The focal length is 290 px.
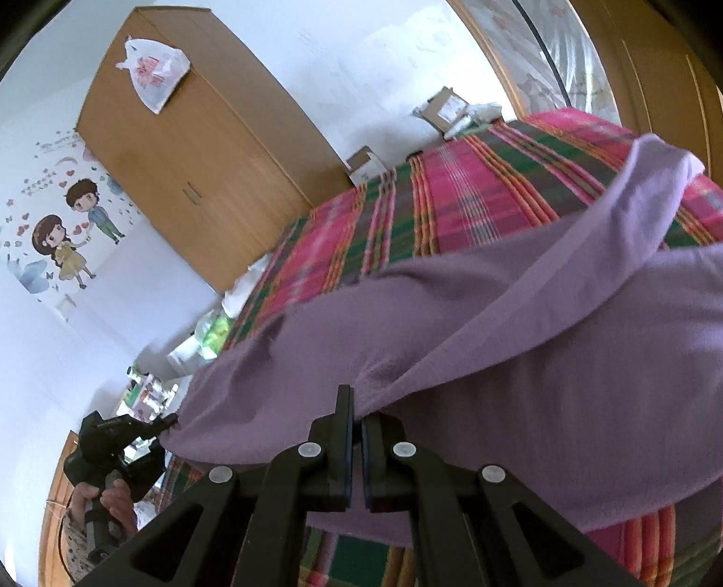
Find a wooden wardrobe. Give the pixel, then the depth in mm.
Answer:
(210, 144), 889 mm

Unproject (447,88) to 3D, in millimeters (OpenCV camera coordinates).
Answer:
(389, -937, 1012)

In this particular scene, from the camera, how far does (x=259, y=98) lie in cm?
96.6

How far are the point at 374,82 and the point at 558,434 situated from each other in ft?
4.953

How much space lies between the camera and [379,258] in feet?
1.144

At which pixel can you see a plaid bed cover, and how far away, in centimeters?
(452, 195), 36.0 centimeters

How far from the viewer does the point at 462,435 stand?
5.46 inches

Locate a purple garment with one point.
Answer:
(522, 344)

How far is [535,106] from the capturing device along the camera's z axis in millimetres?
1188

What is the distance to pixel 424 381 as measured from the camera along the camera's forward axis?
0.380 ft

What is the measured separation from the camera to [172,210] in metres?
1.124

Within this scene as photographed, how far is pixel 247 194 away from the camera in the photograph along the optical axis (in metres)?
1.036

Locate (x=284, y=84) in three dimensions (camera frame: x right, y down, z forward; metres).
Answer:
(-0.396, -1.115, 1.177)

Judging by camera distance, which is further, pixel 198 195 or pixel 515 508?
pixel 198 195

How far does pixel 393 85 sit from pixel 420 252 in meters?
1.277

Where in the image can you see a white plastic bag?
(154, 74)

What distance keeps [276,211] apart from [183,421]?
940mm

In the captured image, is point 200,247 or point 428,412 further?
point 200,247

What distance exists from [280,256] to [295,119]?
959 mm

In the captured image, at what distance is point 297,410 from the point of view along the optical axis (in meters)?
0.211

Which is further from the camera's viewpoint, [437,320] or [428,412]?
[437,320]
